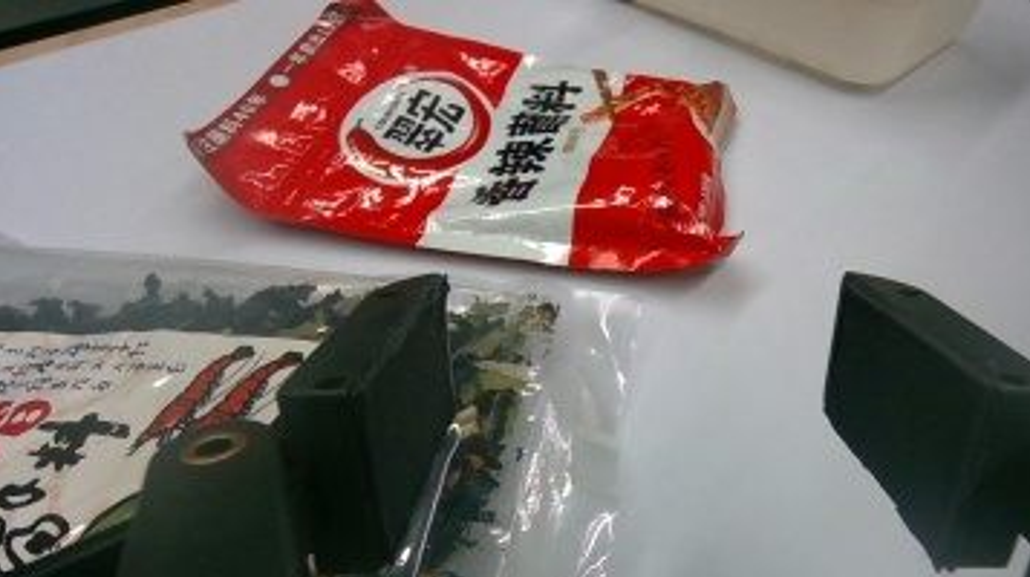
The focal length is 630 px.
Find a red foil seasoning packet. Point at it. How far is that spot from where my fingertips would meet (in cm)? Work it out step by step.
Where the fingertips would meet: pixel (630, 319), depth ≈ 10.8 cm
Red foil seasoning packet: pixel (411, 137), depth ≈ 27.9 cm
Ahead = object depth - fingertip depth = 27.9 - 10.8 = 17.1 cm
Right of the fingertips ≈ -9.1 cm
Down from the fingertips ≈ -8.9 cm
Distance = sqrt(ahead^2 + right^2 + down^2) = sqrt(17.1^2 + (-9.1)^2 + (-8.9)^2) = 21.3 cm
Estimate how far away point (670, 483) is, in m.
0.18
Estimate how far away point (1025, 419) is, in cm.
7.4
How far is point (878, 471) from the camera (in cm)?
9.6
